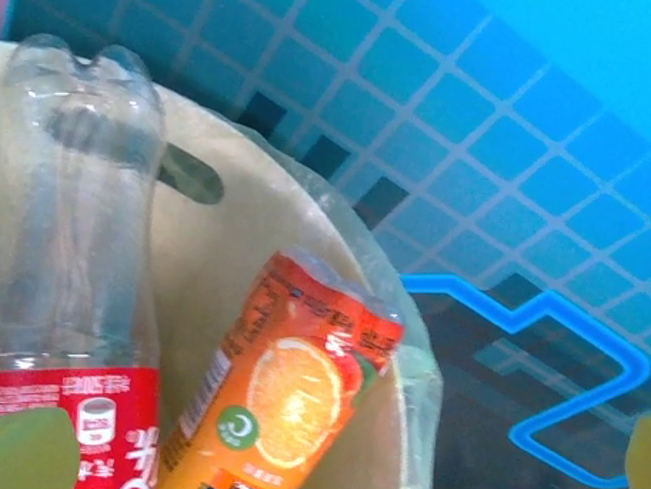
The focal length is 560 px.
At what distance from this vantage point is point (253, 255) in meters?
0.300

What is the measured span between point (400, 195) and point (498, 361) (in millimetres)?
167

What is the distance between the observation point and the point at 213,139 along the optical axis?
0.890ft

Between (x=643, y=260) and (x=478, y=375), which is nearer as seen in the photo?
(x=643, y=260)

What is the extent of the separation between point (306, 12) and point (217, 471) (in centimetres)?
20.7

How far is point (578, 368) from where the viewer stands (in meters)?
0.401

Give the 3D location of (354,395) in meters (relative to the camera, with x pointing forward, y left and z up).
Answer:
(0.208, -0.011, -0.056)

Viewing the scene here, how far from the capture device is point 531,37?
253 millimetres

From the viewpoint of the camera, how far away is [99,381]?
0.171m

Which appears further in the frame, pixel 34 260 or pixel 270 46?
pixel 270 46

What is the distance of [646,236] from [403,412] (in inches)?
7.42

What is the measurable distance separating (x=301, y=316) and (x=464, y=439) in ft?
1.175

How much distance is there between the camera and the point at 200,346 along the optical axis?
34.6 cm

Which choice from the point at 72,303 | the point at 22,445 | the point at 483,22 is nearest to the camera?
the point at 22,445

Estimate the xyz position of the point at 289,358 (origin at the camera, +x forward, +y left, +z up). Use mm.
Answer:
(198, 13, -40)

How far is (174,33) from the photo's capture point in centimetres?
29.1

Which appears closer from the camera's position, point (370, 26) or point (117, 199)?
point (117, 199)

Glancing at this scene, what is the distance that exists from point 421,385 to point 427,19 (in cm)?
16.8

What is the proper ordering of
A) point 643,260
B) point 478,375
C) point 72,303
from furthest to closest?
point 478,375
point 643,260
point 72,303

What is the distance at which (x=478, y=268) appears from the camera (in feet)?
1.168

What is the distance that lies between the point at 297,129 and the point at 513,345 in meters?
0.221

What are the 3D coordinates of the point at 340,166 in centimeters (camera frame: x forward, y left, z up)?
(32.6, -0.9, 4.6)

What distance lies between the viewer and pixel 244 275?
0.310 m
